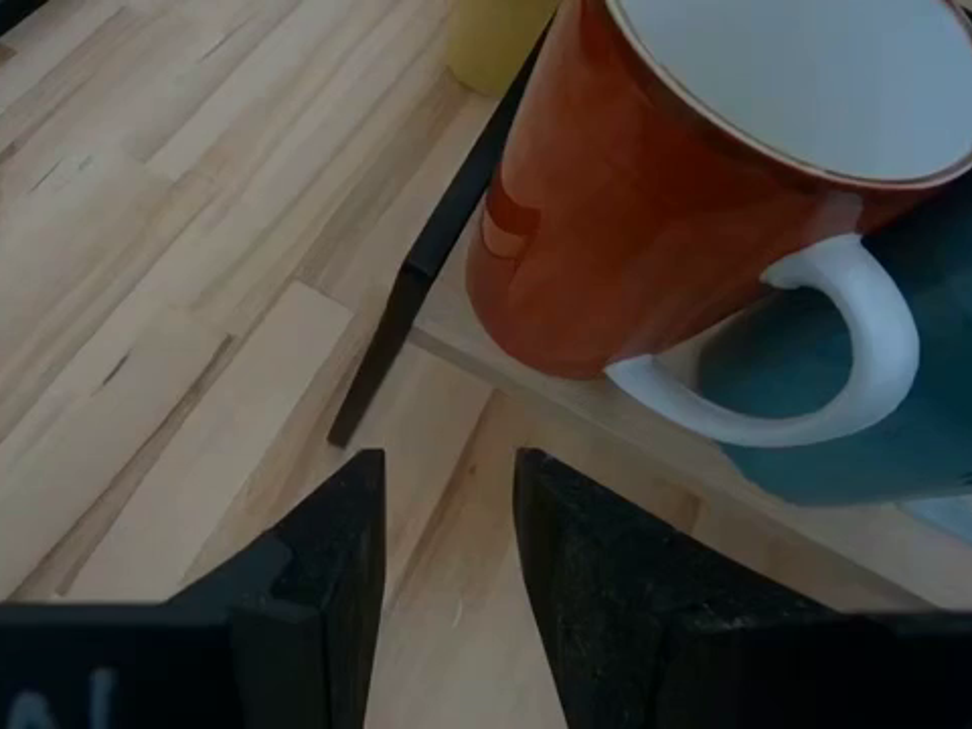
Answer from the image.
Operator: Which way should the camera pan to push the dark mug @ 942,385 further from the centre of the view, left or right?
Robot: left
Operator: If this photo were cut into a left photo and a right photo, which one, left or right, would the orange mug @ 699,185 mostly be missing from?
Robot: left
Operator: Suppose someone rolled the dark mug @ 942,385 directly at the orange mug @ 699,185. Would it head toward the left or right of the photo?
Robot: left
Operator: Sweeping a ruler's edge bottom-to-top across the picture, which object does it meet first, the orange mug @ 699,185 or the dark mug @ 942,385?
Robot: the dark mug
